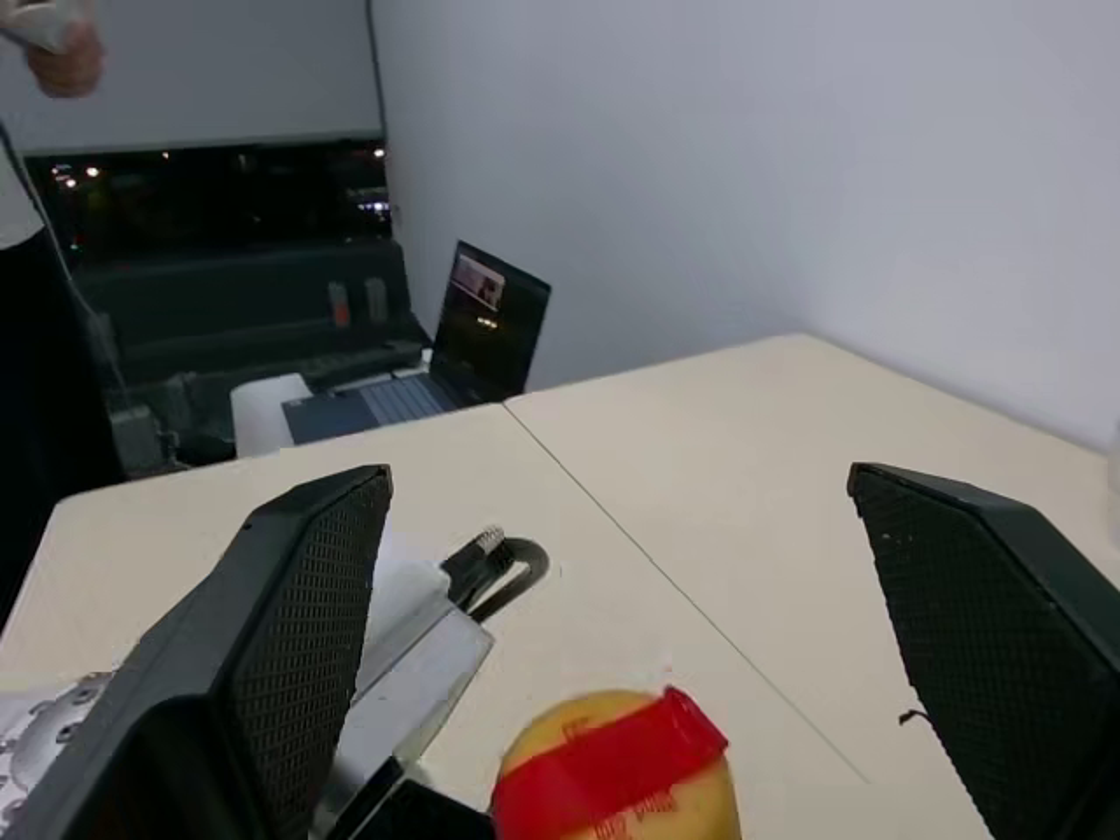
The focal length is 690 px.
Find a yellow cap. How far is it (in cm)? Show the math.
Location: (615, 772)
Opposite edges: (501, 763), (727, 763)
Apparent span = 727 - 501 = 226 px
Physical span ≈ 4.2 cm
Distance = focal length × physical span / apparent span = 690 × 4.2 / 226 = 12.8 cm
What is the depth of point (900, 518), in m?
0.09
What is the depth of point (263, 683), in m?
0.06
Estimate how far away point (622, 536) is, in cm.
48.7
